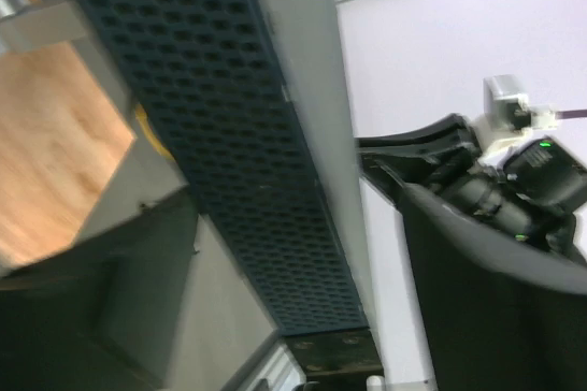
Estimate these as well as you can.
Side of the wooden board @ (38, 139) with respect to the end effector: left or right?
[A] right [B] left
[B] left
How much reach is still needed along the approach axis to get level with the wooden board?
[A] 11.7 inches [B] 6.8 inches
[B] 6.8 inches
